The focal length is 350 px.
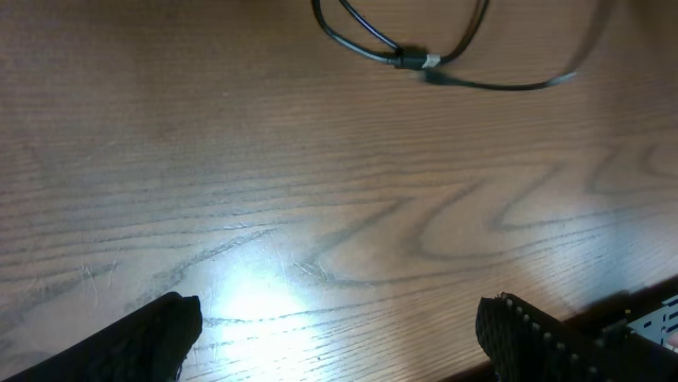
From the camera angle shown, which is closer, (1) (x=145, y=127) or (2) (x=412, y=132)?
(1) (x=145, y=127)

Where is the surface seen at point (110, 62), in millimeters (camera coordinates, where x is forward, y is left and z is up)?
(202, 137, 77)

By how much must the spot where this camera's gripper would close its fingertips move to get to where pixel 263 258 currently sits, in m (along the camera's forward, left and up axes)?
(0.163, 0.058, -0.016)

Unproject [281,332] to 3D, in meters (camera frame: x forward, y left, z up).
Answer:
(0.274, 0.048, -0.112)

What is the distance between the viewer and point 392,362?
1.057 feet

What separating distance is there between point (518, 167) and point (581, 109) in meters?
0.100

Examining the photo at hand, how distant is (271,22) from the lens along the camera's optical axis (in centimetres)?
23.2

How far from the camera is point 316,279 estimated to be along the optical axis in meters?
0.278

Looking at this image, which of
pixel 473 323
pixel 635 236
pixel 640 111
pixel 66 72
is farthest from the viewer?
pixel 635 236

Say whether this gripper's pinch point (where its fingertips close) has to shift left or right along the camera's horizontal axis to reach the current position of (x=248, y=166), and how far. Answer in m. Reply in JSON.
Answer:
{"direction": "left", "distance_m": 0.065}

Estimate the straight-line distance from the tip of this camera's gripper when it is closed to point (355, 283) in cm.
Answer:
20.2

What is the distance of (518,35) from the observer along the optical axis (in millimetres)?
311

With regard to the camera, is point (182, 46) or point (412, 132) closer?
point (182, 46)

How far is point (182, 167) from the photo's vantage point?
227mm

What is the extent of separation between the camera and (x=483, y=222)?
1.093 feet

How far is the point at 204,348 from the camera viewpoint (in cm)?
25.3

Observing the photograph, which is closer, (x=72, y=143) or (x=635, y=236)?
(x=72, y=143)

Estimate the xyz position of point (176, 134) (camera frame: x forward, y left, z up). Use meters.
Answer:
(0.222, 0.107, 0.037)

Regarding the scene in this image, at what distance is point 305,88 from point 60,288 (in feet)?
0.668

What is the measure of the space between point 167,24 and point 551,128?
0.349 m

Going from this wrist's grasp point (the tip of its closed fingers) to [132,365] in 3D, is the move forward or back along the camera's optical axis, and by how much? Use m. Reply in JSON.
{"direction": "back", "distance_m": 0.026}

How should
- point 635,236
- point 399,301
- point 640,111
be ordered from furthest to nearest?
point 635,236
point 640,111
point 399,301

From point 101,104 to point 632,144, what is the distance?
524 millimetres

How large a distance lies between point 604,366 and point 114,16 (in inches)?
10.37

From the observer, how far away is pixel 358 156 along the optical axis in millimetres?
272

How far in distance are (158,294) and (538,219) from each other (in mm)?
360

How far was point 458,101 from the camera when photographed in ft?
0.978
